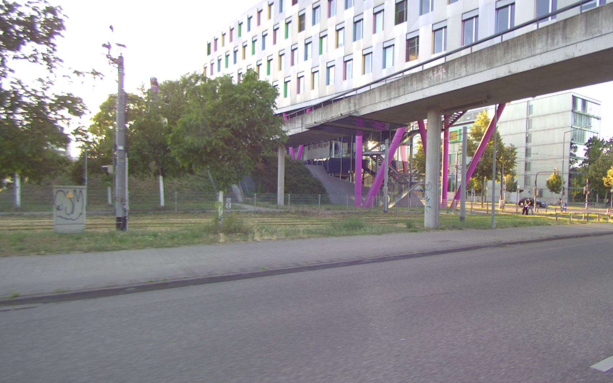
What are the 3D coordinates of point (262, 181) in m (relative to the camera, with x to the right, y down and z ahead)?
(-4.72, -1.04, 38.80)

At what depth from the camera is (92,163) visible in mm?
25108

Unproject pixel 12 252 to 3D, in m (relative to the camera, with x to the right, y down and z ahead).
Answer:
(-6.21, 1.25, 7.84)

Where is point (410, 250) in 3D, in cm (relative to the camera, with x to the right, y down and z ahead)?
(293, 160, 981)

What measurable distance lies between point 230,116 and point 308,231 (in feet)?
15.4

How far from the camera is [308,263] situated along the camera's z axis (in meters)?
7.93

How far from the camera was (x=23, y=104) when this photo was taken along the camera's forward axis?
940cm

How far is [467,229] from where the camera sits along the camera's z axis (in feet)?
52.7

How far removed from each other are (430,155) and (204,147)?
37.6ft

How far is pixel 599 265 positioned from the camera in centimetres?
828

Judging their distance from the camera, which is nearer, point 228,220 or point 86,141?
point 86,141

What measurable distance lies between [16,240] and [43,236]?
4.31 ft

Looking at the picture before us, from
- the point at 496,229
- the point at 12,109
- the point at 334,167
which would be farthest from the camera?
the point at 334,167

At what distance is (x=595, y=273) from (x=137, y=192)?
31450 millimetres

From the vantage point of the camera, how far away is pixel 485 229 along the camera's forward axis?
16387 mm

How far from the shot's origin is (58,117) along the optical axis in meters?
10.7

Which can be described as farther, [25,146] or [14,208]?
[14,208]

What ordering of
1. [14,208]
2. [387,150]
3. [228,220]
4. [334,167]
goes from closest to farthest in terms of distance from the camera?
[228,220]
[14,208]
[387,150]
[334,167]

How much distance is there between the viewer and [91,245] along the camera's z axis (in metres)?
8.68

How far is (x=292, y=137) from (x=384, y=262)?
76.8ft

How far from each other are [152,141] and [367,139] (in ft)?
89.9

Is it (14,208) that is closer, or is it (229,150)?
(229,150)

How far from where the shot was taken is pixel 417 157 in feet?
198
